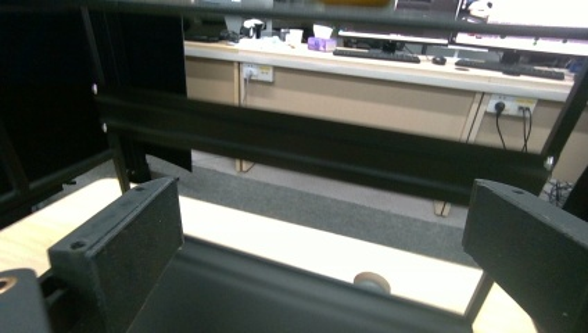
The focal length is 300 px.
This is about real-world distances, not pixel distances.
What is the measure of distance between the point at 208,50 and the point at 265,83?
0.364 metres

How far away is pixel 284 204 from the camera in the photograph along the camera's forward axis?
166.0cm

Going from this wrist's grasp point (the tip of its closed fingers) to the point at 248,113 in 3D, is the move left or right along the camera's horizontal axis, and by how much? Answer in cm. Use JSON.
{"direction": "left", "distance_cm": 5.5}

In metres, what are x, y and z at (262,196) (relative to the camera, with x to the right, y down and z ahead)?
(-0.178, 0.167, 1.721)

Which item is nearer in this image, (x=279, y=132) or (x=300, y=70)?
(x=279, y=132)

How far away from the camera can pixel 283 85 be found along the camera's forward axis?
5.265 feet

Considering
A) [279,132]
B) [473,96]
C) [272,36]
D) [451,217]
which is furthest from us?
[272,36]

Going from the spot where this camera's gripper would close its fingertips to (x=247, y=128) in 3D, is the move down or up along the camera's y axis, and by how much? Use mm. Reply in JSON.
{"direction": "up", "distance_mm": 47}

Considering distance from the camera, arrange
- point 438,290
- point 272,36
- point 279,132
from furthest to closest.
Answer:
1. point 272,36
2. point 438,290
3. point 279,132

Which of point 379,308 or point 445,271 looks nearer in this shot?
point 379,308

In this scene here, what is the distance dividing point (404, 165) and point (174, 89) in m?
1.369

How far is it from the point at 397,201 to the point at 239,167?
0.977 meters

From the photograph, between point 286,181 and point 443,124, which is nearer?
point 443,124

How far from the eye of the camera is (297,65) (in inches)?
59.87

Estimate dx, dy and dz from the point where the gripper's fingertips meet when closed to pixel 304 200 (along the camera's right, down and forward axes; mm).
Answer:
(49, 182, 1591)

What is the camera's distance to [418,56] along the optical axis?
1.688 meters

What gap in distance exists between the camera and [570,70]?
4.686ft

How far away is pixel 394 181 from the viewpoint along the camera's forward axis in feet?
0.963

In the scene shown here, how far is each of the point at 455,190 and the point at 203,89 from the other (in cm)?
171.7

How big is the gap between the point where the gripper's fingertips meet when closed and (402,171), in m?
0.198

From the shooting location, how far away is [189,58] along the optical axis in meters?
1.722

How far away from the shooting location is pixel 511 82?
4.144 ft

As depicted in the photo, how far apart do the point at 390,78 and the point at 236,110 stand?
4.053 ft

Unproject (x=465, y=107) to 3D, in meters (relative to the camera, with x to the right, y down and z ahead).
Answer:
(0.772, -0.268, 1.354)

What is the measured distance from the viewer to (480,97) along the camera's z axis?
1.316m

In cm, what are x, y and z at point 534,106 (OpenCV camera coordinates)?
(101.1, -25.6, 125.9)

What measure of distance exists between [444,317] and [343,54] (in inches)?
58.89
